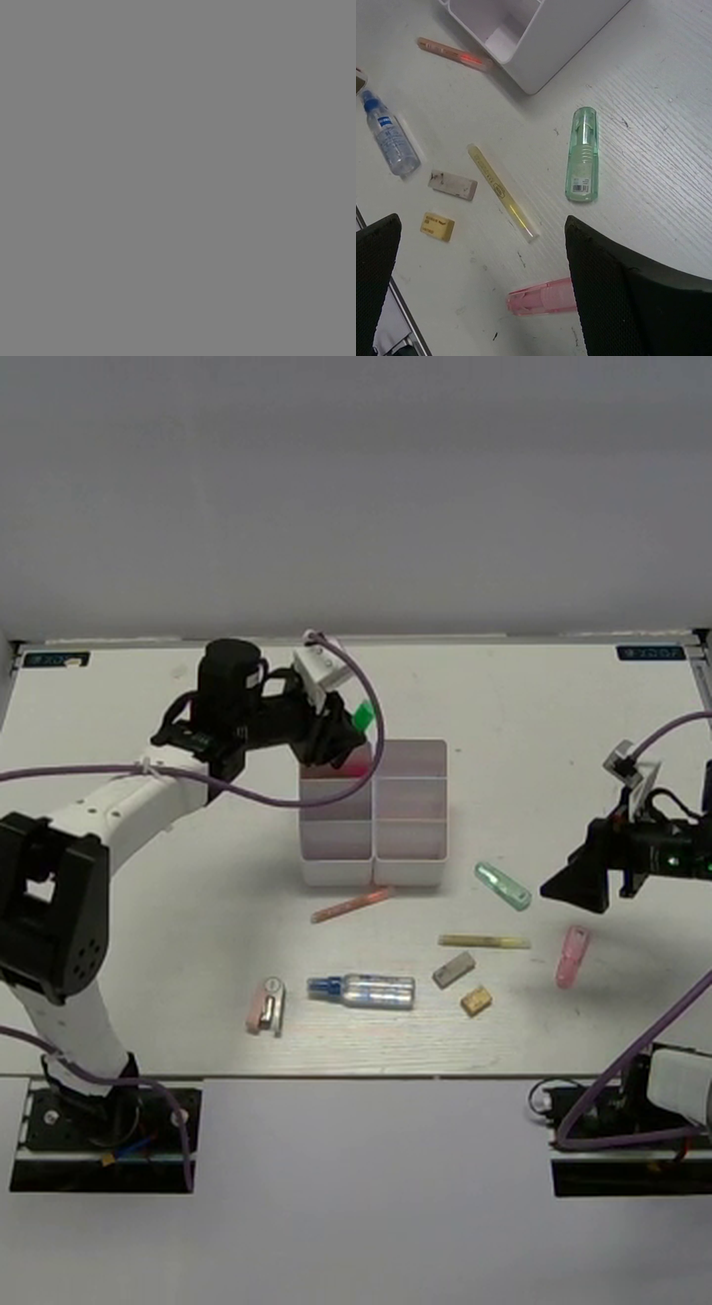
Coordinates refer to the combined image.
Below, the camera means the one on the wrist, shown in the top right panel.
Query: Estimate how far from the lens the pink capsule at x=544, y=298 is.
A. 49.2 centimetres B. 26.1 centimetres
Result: B
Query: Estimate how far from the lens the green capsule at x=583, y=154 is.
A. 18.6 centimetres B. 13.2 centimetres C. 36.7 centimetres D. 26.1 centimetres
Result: D
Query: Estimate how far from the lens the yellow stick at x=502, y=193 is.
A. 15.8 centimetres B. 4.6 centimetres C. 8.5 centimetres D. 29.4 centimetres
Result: D
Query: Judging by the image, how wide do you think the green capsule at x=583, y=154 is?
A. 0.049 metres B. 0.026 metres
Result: B
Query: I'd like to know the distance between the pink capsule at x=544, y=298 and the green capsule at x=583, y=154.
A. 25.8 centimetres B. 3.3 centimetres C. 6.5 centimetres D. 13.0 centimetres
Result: D
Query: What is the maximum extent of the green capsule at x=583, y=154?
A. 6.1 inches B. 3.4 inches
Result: B
